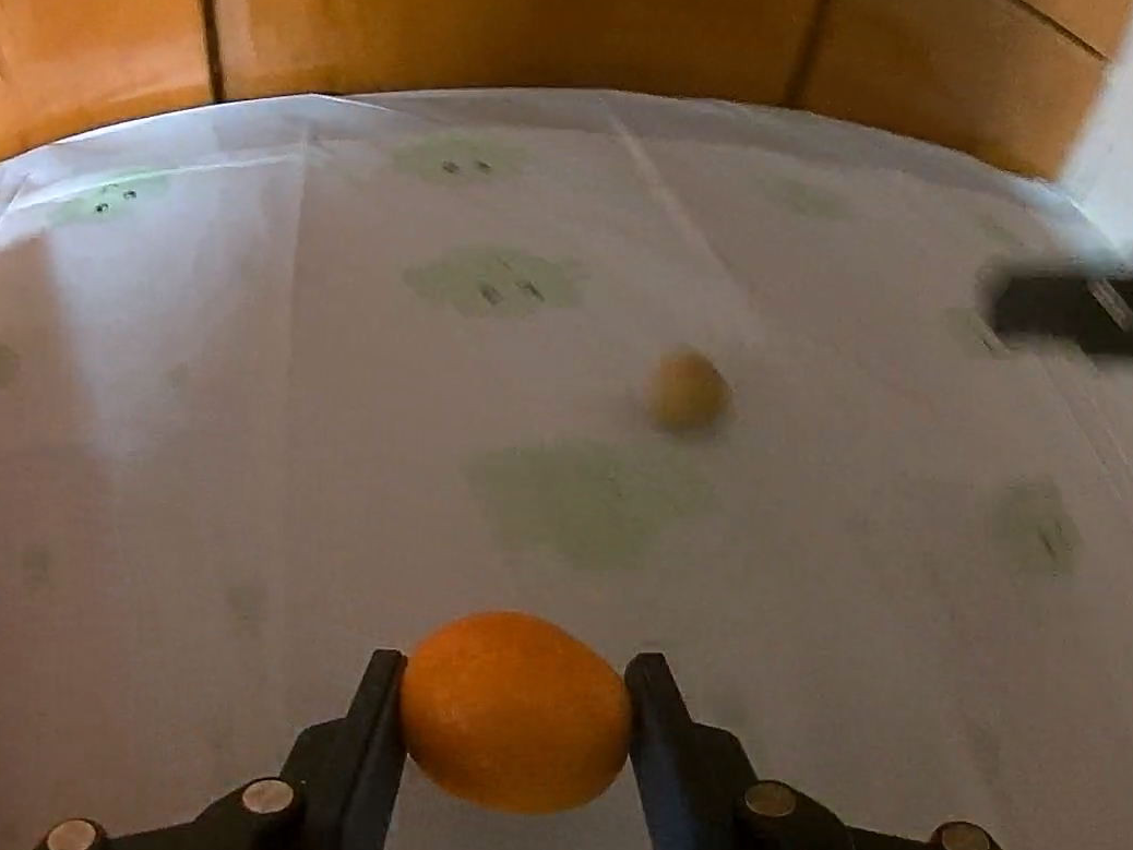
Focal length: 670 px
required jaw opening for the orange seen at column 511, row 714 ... 3.6 centimeters
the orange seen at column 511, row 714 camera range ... 9.3 centimeters
